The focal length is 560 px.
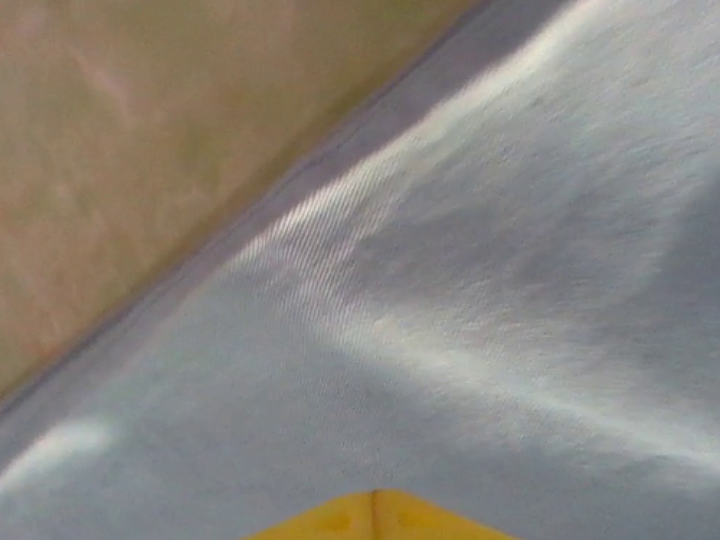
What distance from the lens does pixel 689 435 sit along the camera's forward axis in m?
0.164

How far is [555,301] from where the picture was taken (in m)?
0.172

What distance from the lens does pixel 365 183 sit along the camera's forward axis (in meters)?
0.190

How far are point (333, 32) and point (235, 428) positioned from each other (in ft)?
0.530

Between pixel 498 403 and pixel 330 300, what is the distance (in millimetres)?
69

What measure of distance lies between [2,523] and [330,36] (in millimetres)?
352

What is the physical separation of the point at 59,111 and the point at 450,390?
7.80 inches

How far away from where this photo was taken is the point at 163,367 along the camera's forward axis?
249mm

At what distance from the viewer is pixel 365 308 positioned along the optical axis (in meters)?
0.200

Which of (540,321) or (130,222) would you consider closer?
(540,321)

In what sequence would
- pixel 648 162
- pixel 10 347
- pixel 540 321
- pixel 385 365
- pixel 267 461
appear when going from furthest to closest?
1. pixel 10 347
2. pixel 267 461
3. pixel 385 365
4. pixel 540 321
5. pixel 648 162

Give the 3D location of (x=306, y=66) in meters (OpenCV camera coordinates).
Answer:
(-0.018, -0.067, 0.189)

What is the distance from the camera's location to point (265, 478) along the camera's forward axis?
0.239 m

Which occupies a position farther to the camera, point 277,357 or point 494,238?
point 277,357

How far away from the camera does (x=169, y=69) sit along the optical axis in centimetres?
21.2

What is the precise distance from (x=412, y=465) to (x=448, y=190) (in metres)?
0.103

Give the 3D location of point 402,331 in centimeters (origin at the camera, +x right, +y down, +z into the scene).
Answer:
(1.5, 2.2, 19.6)

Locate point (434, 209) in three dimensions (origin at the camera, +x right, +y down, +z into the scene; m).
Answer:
(0.024, -0.019, 0.182)

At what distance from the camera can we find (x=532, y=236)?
0.171m

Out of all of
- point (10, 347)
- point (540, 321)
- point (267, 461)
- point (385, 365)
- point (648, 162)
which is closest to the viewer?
point (648, 162)

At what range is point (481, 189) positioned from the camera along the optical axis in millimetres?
174

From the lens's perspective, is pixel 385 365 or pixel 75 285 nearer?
pixel 385 365
